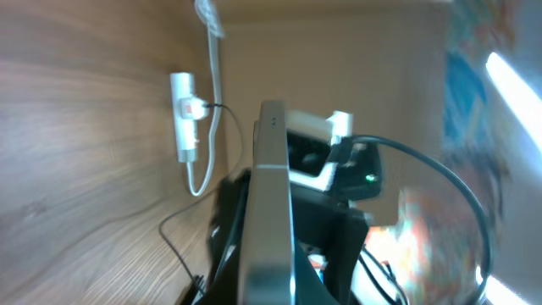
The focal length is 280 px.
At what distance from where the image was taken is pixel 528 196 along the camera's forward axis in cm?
250.0

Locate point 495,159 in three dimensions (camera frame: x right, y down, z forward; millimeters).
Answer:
(2044, 60, 2474)

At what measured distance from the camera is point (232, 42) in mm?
971

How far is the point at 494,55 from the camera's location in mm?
2297

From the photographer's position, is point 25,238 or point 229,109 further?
point 229,109

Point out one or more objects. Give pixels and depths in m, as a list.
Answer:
- socket [178, 114]: 0.611 m
- phone [267, 203]: 0.076 m

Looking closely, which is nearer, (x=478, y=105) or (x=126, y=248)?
(x=126, y=248)

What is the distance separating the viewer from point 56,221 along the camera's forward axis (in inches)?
12.15

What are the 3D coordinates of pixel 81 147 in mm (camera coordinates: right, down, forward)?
(-243, -7, 348)

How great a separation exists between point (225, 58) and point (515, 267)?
3.330 meters

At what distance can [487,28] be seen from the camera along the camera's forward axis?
2316mm

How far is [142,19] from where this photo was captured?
490 millimetres

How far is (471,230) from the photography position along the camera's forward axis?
103.05 inches

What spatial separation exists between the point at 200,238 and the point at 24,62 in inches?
22.78

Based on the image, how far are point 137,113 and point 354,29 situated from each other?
77.9cm

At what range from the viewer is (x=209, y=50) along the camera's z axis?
851 mm

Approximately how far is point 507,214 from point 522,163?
500mm
